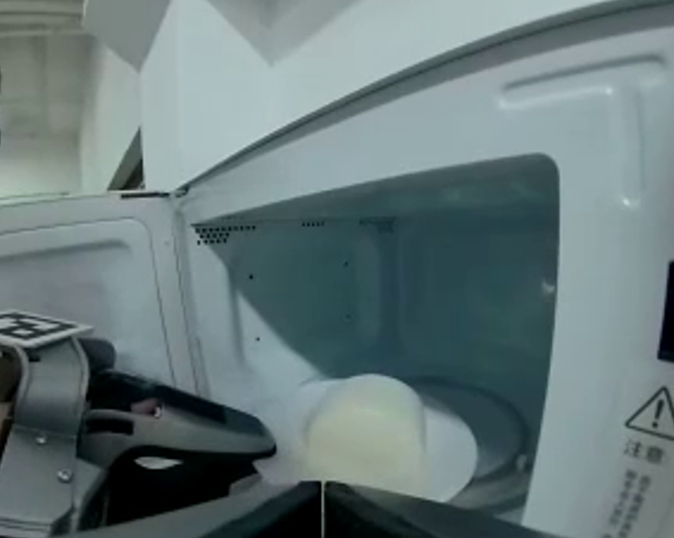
* **pixel (370, 34) z-depth:** 482 millimeters.
* **camera distance difference pixel (46, 160) vs pixel (482, 244):** 3750 millimeters.
* **measured depth of pixel (298, 103):** 632 millimeters.
